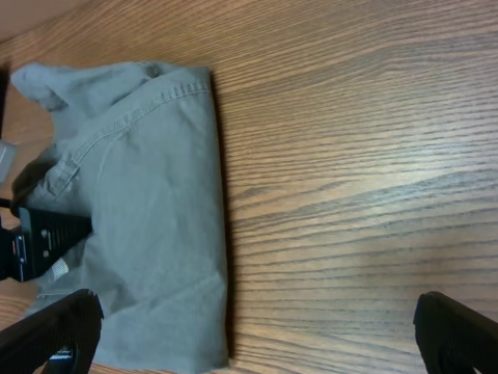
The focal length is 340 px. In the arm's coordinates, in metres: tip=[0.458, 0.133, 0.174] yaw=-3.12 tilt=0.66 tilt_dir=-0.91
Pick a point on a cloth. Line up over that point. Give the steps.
Cloth: at (128, 171)
Where the gripper would land: (358, 249)
Error right in the picture ≈ -0.213 m
Error up in the picture ≈ 0.069 m
Picture right, in the arm's axes = (cos(yaw), sin(yaw)) = (cos(-3.12), sin(-3.12)) = (-1.000, -0.022)
Picture up, in the arm's axes = (-sin(yaw), cos(yaw)) = (0.022, -1.000)
Move = error right · picture right + error up · picture up = -0.213 · (-1.000, -0.022) + 0.069 · (0.022, -1.000) = (0.215, -0.064) m
Goal = tip + move = (0.458, 0.133) + (0.215, -0.064) = (0.673, 0.069) m
Distance to move = √(0.215² + (-0.064)²) = 0.224 m
Already lined up (within 0.02 m)? 0.224 ≥ 0.02, so no
